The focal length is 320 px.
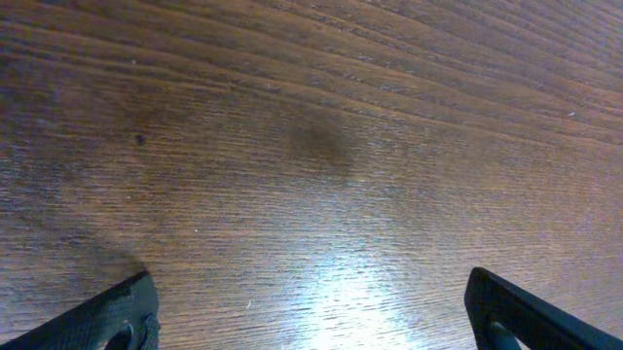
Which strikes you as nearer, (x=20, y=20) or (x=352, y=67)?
(x=20, y=20)

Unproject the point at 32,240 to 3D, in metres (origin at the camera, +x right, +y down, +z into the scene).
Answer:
(-0.076, 0.018, 0.085)

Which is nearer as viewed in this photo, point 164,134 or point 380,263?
point 164,134

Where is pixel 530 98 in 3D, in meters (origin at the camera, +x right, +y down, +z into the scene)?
(0.098, -0.035, 0.141)

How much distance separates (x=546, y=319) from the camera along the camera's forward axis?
65 millimetres

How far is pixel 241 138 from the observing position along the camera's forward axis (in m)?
0.10

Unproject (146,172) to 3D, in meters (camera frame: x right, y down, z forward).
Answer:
(-0.048, -0.001, 0.092)

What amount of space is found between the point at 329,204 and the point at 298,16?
0.06m

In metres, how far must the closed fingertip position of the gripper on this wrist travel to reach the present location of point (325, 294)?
0.03

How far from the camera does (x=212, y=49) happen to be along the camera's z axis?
0.09 m

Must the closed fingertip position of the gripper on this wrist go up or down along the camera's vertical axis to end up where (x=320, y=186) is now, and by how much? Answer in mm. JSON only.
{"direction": "up", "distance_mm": 30}

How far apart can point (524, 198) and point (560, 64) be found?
0.210ft

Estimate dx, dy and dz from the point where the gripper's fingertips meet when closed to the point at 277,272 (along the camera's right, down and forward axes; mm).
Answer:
(-12, 1, 19)

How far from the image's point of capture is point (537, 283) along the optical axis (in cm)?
17.3

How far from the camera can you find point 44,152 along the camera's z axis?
0.268ft

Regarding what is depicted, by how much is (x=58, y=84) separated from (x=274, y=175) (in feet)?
0.20

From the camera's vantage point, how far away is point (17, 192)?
8.2 centimetres

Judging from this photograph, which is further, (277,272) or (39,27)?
(277,272)

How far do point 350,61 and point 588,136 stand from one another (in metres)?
0.14

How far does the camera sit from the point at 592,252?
0.19m

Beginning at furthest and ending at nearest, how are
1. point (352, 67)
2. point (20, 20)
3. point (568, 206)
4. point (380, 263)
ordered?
point (568, 206) > point (380, 263) > point (352, 67) > point (20, 20)

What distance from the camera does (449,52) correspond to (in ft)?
0.39

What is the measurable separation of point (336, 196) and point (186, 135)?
0.06 metres

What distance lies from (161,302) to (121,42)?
0.258 feet

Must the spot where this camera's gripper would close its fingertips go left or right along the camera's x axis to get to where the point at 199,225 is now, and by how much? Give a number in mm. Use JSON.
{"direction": "left", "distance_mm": 35}

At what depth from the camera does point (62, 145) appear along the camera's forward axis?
0.272ft

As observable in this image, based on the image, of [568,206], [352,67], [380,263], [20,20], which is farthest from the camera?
[568,206]
